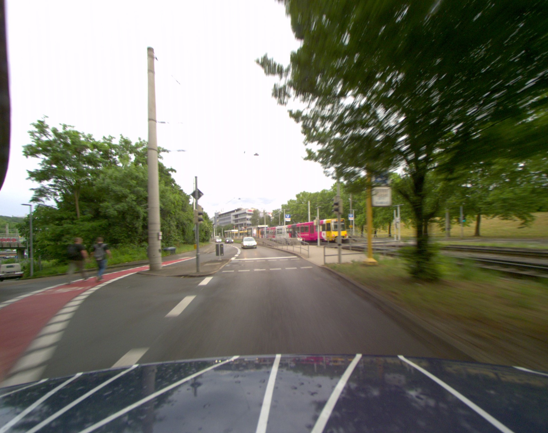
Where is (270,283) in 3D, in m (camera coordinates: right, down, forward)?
(-0.13, 2.30, 7.95)

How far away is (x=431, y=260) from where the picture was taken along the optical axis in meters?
5.50

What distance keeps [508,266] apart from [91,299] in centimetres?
1430

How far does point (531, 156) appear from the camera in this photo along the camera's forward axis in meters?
3.75

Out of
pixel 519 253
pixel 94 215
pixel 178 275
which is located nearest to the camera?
pixel 178 275

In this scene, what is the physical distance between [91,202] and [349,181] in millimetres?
27849

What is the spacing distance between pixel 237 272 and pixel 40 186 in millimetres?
22806

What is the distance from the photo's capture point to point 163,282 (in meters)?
9.36

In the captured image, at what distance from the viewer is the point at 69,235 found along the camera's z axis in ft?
79.3

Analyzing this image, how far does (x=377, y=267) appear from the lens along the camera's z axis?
365 inches

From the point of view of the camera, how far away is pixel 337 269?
942 centimetres

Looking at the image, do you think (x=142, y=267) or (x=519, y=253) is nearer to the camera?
(x=519, y=253)

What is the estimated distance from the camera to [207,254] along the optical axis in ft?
77.9

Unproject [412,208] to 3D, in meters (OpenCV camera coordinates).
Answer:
(3.61, -0.18, 6.15)

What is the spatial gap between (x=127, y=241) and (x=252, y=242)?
43.4ft

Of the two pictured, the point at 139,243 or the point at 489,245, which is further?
the point at 139,243

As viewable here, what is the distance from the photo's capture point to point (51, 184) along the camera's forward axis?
22.3 metres

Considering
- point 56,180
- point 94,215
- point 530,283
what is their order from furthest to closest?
1. point 94,215
2. point 56,180
3. point 530,283

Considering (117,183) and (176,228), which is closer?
(117,183)

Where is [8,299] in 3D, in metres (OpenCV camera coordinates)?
(-8.45, 2.67, 7.56)

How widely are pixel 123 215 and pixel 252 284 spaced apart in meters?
18.6

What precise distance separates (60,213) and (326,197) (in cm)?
6154

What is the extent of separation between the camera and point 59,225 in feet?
82.3
